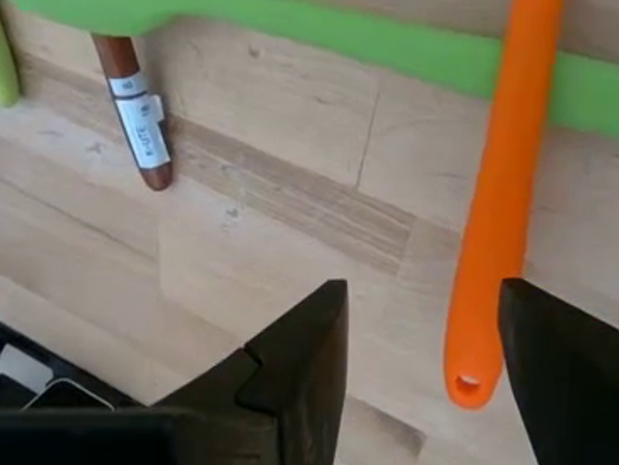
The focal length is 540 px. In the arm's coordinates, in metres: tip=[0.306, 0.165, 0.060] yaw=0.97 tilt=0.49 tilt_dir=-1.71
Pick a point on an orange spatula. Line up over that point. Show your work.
Orange spatula: pixel (505, 155)
Spot straight below the gripper: (470, 216)
Error right in the image ≈ 0.006 m
Error up in the image ≈ 0.016 m
Image right, in the arm's axes = (cos(yaw), sin(yaw)) = (cos(0.97), sin(0.97)) = (0.565, 0.825)
Image up, in the arm's axes = (-sin(yaw), cos(yaw)) = (-0.825, 0.565)
Move = error right · image right + error up · image up = 0.006 · (0.565, 0.825) + 0.016 · (-0.825, 0.565) = (-0.010, 0.014) m
Goal = tip + move = (0.306, 0.165) + (-0.010, 0.014) = (0.296, 0.179) m
Distance to move = √((-0.010)² + 0.014²) = 0.017 m
Lined up already (within 0.02 m)? 0.017 < 0.02, so yes
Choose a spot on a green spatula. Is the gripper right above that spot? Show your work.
Green spatula: pixel (250, 4)
Spot straight below the gripper: (470, 216)
Error right in the image ≈ -0.065 m
Error up in the image ≈ 0.043 m
Image right, in the arm's axes = (cos(yaw), sin(yaw)) = (cos(0.97), sin(0.97)) = (0.565, 0.825)
Image up, in the arm's axes = (-sin(yaw), cos(yaw)) = (-0.825, 0.565)
Move = error right · image right + error up · image up = -0.065 · (0.565, 0.825) + 0.043 · (-0.825, 0.565) = (-0.072, -0.029) m
Goal = tip + move = (0.306, 0.165) + (-0.072, -0.029) = (0.234, 0.136) m
Distance to move = √((-0.072)² + (-0.029)²) = 0.078 m
Lined up (within 0.02 m)? 0.078 ≥ 0.02, so no
